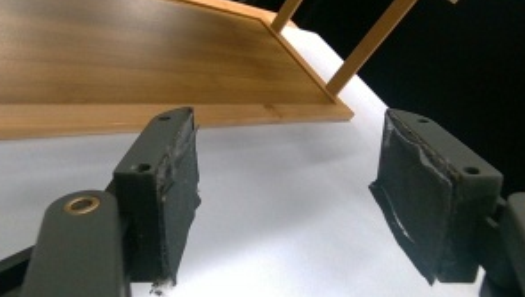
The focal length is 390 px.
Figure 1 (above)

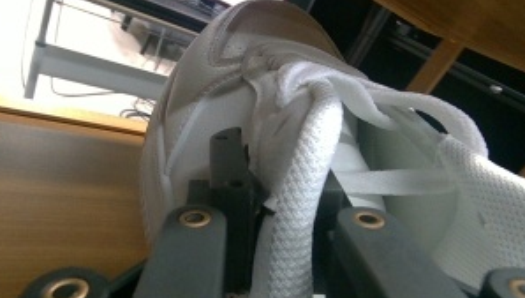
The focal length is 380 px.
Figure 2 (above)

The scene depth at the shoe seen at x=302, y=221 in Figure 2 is 3.3 inches.
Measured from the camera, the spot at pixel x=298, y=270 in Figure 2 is 3.2 inches away.
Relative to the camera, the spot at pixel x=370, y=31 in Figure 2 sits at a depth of 55.2 inches.
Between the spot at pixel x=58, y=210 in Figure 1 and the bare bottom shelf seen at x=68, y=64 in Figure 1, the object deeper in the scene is the bare bottom shelf seen at x=68, y=64 in Figure 1.
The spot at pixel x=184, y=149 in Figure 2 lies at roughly 5.8 inches from the camera.
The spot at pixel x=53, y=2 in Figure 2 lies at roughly 58.1 inches from the camera.
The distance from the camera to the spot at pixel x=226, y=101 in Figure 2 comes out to 5.8 inches.
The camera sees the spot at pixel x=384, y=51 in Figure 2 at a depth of 55.1 inches.
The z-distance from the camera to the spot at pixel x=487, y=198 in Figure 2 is 3.9 inches.
